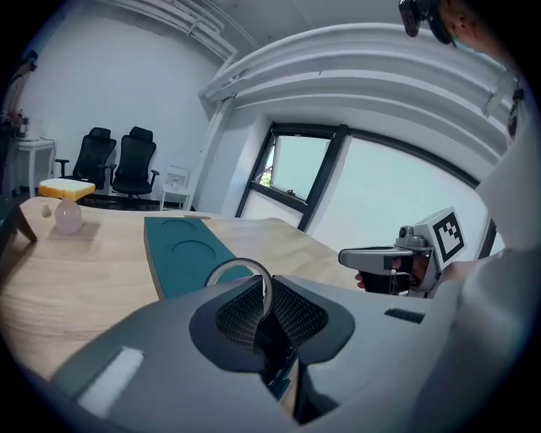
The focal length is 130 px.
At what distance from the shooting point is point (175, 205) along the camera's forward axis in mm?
2036

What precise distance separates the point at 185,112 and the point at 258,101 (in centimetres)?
120.6

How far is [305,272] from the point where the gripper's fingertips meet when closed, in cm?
36.8

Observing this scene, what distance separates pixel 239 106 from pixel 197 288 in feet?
7.704

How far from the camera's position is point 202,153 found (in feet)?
5.476

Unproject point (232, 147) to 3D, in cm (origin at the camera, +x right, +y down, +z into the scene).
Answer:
(-50.3, -90.8, 157.8)

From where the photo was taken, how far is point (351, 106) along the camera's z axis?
2.409 feet

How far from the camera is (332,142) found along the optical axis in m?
1.080

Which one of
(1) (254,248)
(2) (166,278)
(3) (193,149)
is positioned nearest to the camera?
(2) (166,278)

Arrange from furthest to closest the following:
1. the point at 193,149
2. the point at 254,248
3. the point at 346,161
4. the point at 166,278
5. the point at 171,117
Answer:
the point at 193,149 → the point at 171,117 → the point at 346,161 → the point at 254,248 → the point at 166,278

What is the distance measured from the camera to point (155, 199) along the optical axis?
175.0 centimetres

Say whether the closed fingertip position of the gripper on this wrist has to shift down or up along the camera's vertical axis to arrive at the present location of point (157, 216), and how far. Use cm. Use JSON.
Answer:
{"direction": "up", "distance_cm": 4.8}

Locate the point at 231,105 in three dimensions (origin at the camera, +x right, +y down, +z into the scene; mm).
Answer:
(-639, -1798, 1673)

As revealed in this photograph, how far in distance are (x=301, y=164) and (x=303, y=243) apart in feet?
3.879

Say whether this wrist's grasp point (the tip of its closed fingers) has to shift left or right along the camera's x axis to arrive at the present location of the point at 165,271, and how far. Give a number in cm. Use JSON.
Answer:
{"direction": "left", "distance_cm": 16.1}

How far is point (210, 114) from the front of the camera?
1.805 metres

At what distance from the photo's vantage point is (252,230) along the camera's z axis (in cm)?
61.6

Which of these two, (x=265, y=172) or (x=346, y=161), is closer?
(x=346, y=161)

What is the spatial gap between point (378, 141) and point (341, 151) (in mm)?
366

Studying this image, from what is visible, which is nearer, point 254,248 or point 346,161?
point 254,248

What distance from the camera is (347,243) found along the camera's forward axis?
106.2 cm

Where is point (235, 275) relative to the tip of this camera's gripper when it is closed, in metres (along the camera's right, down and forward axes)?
(-0.068, 0.052, 0.095)

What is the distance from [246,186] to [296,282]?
1747mm

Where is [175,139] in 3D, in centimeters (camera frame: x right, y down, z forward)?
(-152.0, -121.3, 159.7)

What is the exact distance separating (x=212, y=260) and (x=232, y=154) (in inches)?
64.86

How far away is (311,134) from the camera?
4.030ft

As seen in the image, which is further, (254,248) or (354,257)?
(254,248)
